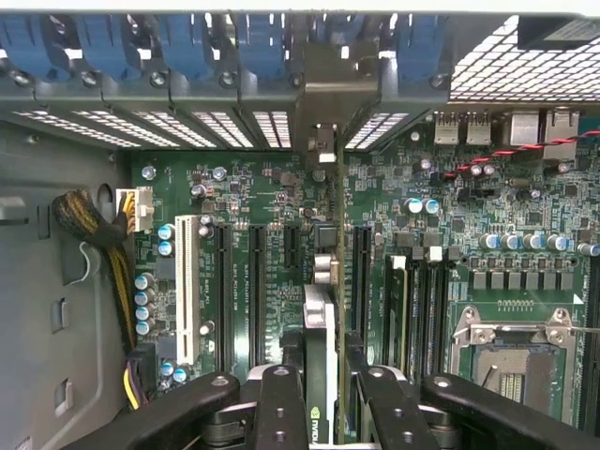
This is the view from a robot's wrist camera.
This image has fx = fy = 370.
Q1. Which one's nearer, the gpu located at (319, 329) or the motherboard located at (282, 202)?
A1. gpu

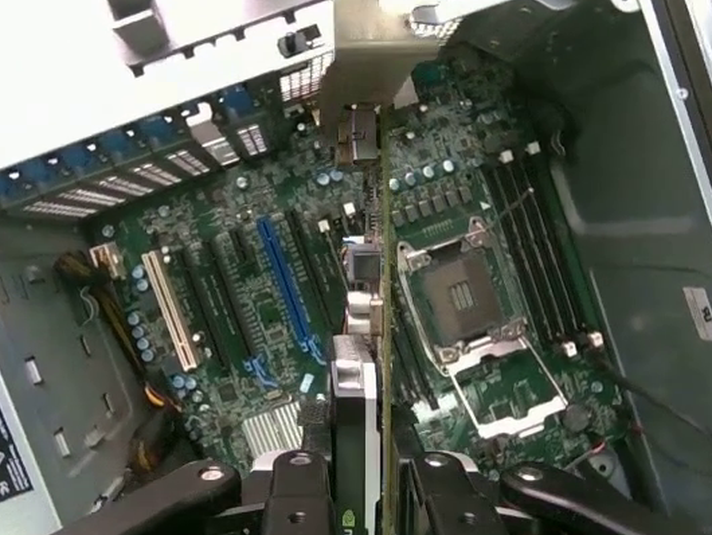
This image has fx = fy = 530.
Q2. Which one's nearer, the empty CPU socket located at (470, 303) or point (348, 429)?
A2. point (348, 429)

